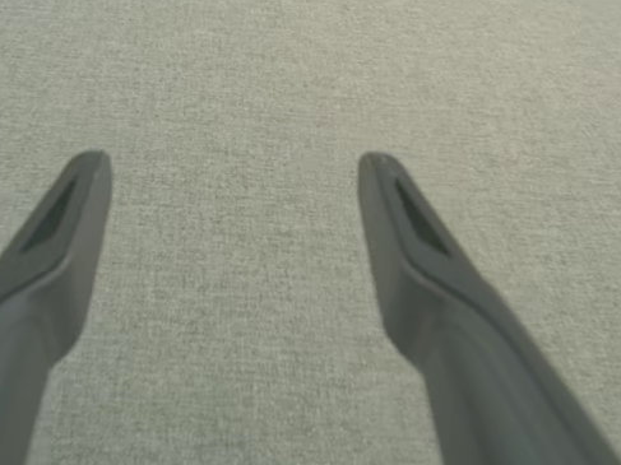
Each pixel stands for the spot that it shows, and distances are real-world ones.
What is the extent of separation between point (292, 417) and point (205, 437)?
0.024m

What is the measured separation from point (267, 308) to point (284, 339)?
0.010 metres

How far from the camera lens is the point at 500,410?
7.5 centimetres

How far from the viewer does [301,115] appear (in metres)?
0.249

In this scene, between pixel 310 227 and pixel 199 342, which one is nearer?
pixel 199 342

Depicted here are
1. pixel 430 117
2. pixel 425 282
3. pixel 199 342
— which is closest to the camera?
pixel 425 282

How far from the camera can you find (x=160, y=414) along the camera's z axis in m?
0.165

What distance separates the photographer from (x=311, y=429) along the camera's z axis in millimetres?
173

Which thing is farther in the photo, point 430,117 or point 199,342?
point 430,117

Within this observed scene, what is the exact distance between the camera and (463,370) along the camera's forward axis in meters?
0.080

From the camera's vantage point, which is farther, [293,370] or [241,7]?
[241,7]

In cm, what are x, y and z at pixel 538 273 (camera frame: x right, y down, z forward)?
(7.5, 1.3, 22.4)

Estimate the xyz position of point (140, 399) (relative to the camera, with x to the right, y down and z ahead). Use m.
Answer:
(-0.044, 0.044, 0.166)

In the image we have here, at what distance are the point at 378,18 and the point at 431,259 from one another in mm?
251

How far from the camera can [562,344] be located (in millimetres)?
208

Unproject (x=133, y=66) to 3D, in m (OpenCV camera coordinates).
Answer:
(-0.073, -0.069, 0.247)

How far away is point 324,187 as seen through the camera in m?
0.225

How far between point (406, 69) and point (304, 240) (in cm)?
11.9

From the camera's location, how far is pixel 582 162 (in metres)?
0.267

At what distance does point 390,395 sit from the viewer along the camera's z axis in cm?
18.4

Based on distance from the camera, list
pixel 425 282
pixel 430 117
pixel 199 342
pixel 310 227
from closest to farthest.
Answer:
pixel 425 282, pixel 199 342, pixel 310 227, pixel 430 117

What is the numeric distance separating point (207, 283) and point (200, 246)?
0.044ft

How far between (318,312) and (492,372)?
0.386 feet
